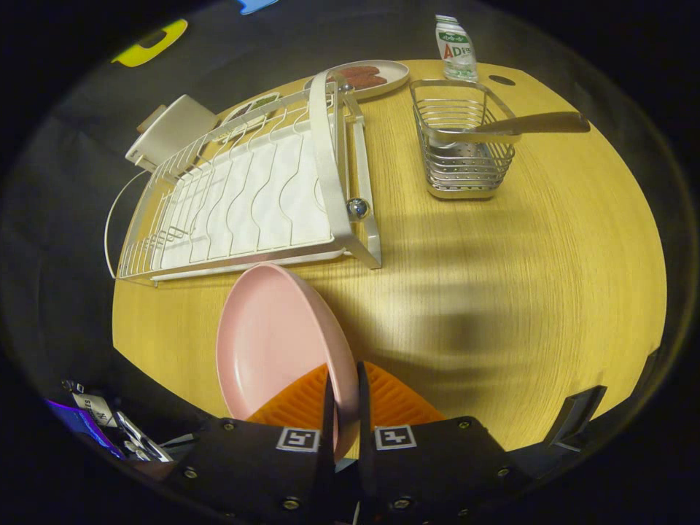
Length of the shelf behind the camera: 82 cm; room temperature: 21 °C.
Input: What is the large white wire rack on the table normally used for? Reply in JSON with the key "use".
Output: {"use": "holding dishes while they dry"}
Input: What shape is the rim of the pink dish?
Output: The rim of the pink dish is round.
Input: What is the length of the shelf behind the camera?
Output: The shelf behind the camera is 82 cm long.
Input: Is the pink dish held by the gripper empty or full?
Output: Empty
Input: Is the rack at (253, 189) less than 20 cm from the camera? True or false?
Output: False.
